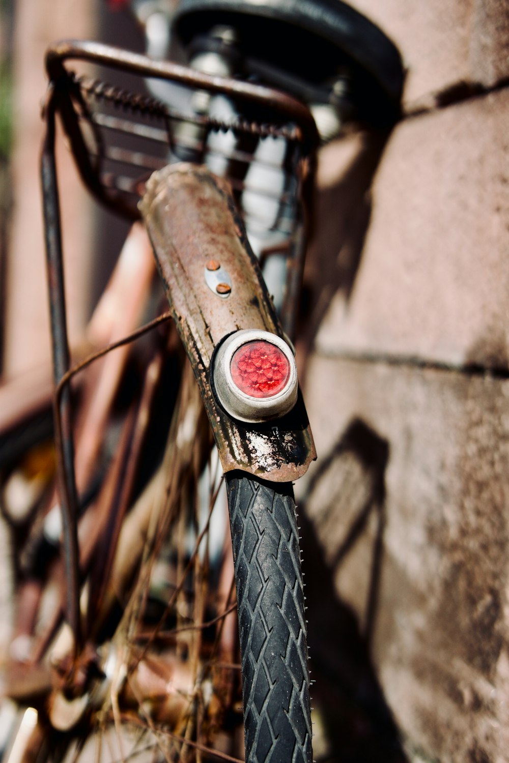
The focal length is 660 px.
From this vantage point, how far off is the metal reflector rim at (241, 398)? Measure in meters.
0.271 m.
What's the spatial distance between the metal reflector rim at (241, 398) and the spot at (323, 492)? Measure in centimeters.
27.3 cm.
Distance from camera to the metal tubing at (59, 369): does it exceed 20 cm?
Yes.
